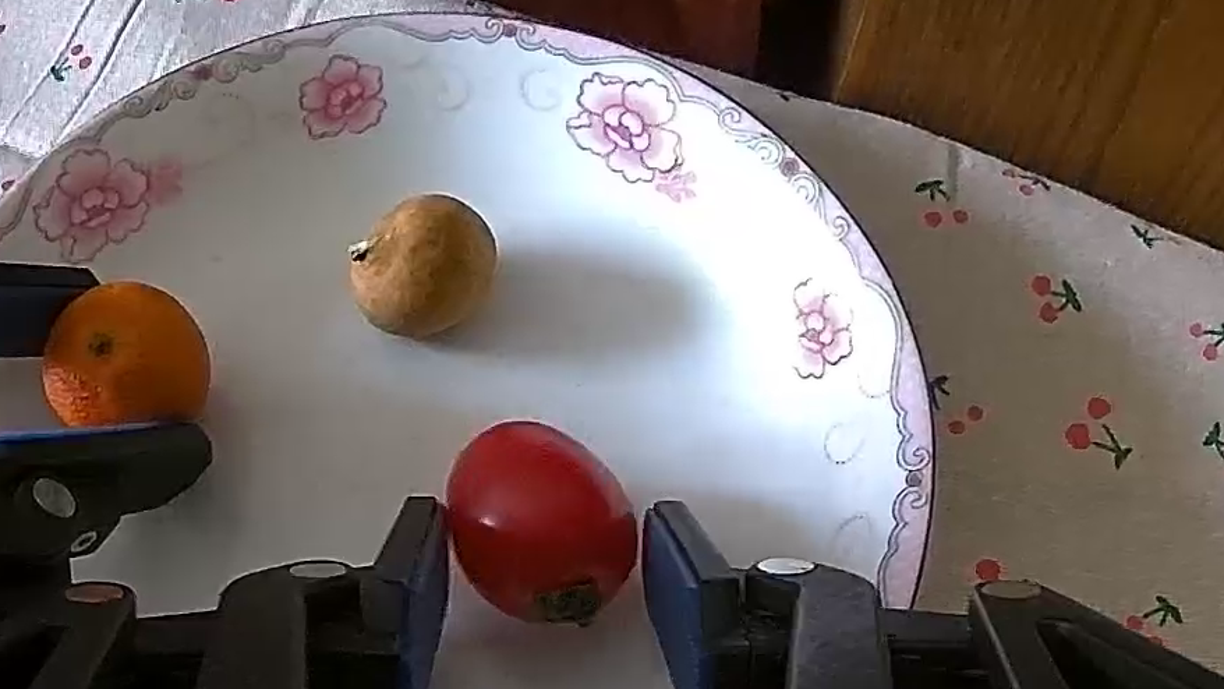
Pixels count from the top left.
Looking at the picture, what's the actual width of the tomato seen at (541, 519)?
3.2 centimeters, roughly.
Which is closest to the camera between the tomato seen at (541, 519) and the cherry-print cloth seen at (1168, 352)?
It looks like the tomato is nearer.
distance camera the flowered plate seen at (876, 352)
About 17.3 centimeters from the camera.
